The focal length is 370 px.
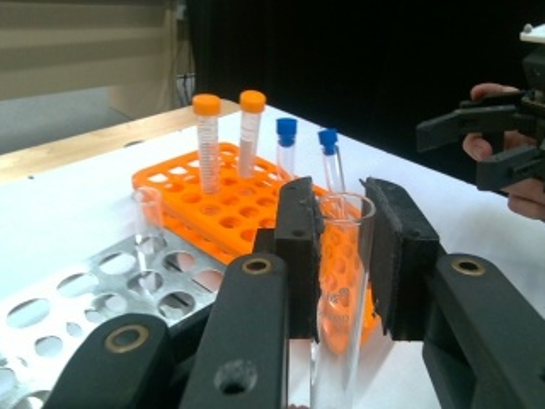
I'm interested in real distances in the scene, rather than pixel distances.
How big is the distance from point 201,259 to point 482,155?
25.1cm

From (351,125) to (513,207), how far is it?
0.989 m

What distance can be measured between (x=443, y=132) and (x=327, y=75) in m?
1.022

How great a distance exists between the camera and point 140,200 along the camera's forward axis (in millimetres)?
207

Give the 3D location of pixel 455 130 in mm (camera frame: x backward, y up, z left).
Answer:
(-312, 65, -161)

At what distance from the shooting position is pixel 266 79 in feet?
4.757

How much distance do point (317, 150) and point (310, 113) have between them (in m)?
0.864

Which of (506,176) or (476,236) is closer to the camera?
(506,176)

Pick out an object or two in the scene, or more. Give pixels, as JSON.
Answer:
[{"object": "clear glass test tube", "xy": [338, 282]}]

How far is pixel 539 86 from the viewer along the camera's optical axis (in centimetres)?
28.2

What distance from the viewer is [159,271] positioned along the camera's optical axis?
0.697 ft

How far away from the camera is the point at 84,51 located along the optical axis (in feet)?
5.080

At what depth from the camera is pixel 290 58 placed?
52.89 inches

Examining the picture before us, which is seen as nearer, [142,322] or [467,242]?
[142,322]

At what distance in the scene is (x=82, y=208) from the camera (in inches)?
14.55

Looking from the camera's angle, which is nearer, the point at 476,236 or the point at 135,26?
the point at 476,236

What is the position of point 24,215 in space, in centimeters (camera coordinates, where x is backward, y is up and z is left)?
(-35.3, -1.0, 22.4)

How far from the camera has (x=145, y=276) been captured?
0.209 metres
